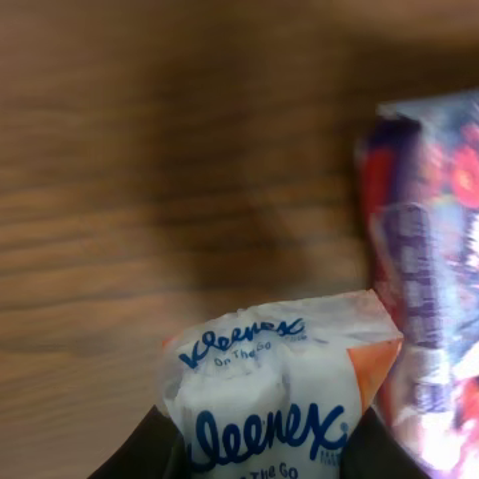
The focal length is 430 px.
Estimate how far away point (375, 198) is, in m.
0.12
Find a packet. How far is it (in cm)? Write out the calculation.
Position in the image: (276, 371)
Opposite edges: (167, 409), (382, 380)
Size in the image = √((382 - 167)² + (409 - 380)²) = 217 px
Real size ≈ 3.6 cm
Distance from the camera = focal length · real size / size in the image = 430 · 3.6 / 217 = 7.1 cm
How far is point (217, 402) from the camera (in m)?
0.07
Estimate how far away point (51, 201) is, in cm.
16.9
